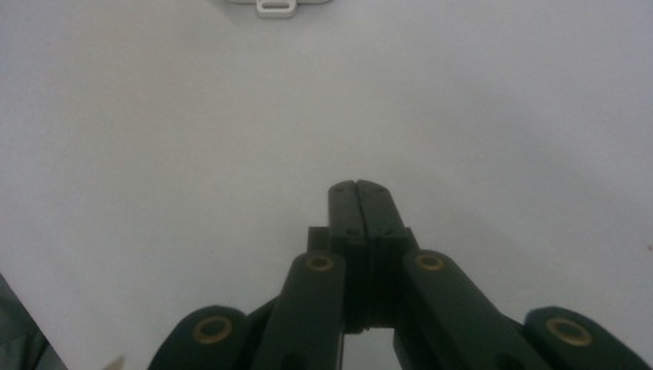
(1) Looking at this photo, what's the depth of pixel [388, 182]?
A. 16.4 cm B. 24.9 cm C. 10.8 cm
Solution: A. 16.4 cm
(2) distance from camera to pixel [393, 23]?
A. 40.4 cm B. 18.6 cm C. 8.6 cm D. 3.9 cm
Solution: B. 18.6 cm
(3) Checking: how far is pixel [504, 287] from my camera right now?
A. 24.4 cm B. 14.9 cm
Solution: B. 14.9 cm
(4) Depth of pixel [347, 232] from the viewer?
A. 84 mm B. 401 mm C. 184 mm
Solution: A. 84 mm
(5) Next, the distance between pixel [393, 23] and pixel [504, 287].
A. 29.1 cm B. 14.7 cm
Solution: B. 14.7 cm
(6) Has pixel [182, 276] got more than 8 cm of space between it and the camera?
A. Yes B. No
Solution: A. Yes
